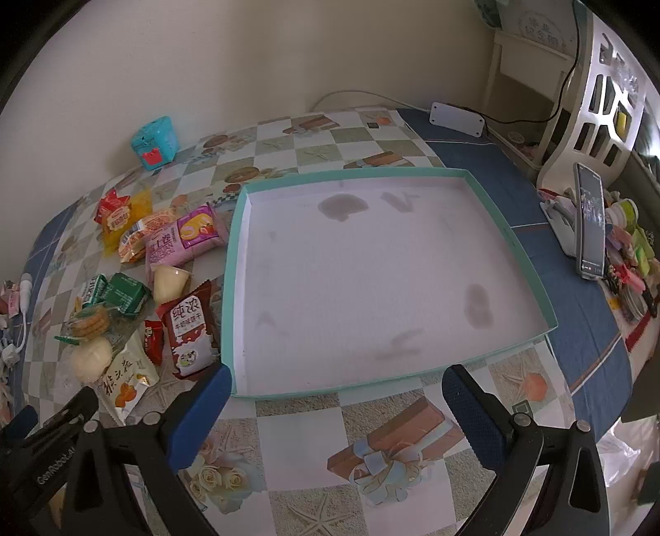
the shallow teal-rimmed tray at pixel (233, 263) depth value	21.9 cm
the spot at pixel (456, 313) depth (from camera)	21.3 cm
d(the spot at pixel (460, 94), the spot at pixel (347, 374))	66.2 cm
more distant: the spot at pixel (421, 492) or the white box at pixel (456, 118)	the white box at pixel (456, 118)
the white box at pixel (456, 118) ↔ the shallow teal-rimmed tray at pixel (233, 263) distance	51.6 cm
